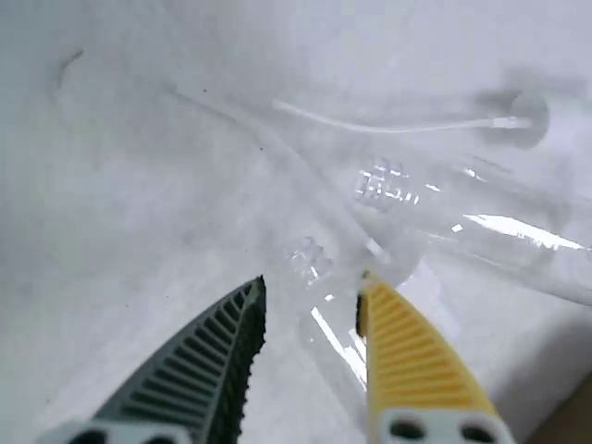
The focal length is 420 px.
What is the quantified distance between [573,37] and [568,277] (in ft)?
0.372

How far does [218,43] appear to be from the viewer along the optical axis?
0.535 feet

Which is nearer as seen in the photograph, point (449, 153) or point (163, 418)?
point (163, 418)

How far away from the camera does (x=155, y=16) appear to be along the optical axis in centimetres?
15.8

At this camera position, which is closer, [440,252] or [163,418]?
[163,418]

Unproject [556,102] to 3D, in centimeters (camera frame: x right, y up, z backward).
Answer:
(12.0, 5.6, -19.3)

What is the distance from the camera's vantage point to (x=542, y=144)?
0.194 meters

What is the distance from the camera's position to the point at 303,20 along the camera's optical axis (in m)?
0.169

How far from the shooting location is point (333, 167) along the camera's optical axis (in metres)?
0.178

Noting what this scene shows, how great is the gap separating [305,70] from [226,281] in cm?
9.3

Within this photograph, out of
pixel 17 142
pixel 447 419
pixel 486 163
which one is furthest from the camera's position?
pixel 486 163

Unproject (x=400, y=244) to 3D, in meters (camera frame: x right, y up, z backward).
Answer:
(0.047, -0.010, -0.188)

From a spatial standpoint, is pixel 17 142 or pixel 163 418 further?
pixel 17 142

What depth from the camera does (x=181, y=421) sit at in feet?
0.266

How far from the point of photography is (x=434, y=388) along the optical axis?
3.46 inches

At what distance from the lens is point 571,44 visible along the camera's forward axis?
0.192 meters

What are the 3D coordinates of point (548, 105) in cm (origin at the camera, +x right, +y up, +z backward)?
(11.6, 5.4, -19.2)

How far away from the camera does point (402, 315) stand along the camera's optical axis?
0.368 feet

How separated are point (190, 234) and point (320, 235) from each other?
55 mm

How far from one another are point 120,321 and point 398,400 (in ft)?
0.399

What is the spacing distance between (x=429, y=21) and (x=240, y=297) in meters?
0.142

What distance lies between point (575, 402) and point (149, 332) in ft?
0.682

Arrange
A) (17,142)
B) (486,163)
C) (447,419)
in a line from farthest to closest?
(486,163) > (17,142) > (447,419)
